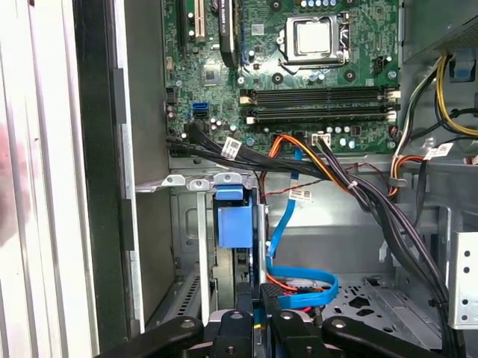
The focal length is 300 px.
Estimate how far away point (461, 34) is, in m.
0.24
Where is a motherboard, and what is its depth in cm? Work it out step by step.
Pixel: (259, 70)
Edge pixels: (166, 76), (398, 76)
Size in the image = 398 - 166 = 232 px
Real size ≈ 24.5 cm
Depth = focal length × real size / size in the image = 300 × 24.5 / 232 = 31.7 cm
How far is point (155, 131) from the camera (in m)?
0.29
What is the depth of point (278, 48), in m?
0.31
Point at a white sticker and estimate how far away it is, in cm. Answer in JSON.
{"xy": [231, 147], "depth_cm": 25.2}
